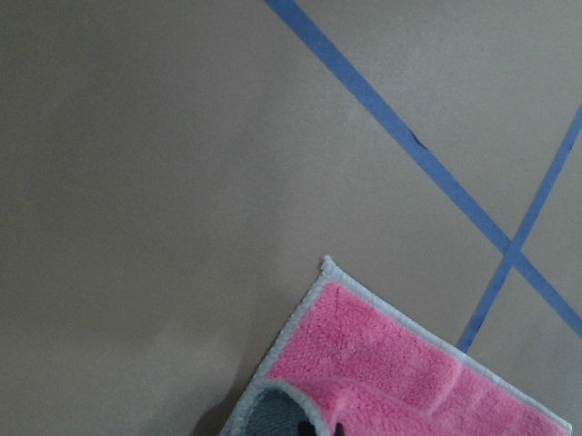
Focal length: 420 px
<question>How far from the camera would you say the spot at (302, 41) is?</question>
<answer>Approx. 18.9 cm</answer>
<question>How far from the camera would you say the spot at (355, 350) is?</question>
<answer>Approx. 20.8 cm</answer>
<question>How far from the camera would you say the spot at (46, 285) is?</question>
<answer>Approx. 15.2 cm</answer>
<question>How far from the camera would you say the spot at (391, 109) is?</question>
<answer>Approx. 21.2 cm</answer>
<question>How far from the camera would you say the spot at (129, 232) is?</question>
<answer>Approx. 16.3 cm</answer>
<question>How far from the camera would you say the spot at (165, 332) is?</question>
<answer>Approx. 17.1 cm</answer>
